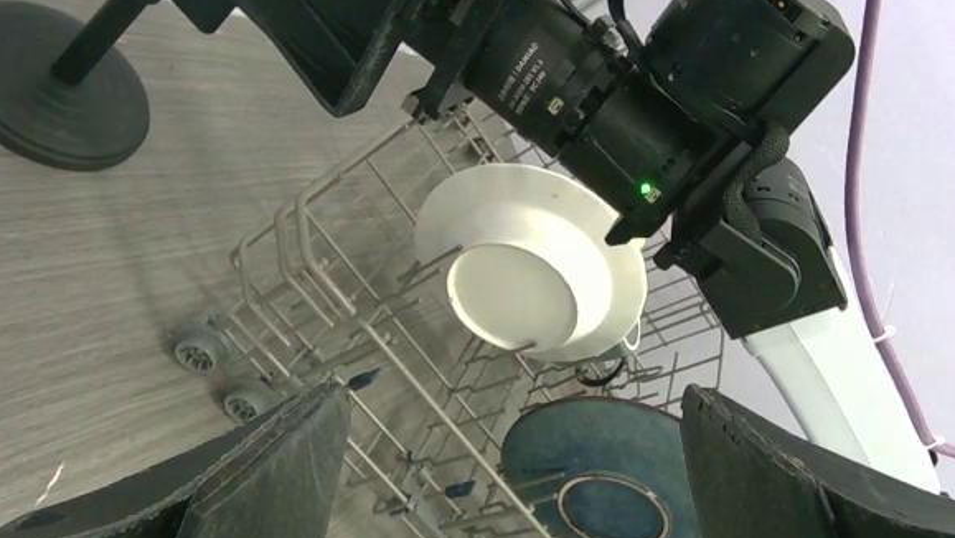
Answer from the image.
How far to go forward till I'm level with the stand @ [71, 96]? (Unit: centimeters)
28.6 centimeters

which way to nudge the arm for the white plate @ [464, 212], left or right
Left

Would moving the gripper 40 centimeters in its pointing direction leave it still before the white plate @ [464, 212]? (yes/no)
No

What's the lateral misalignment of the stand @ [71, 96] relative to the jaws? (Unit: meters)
0.282 meters left

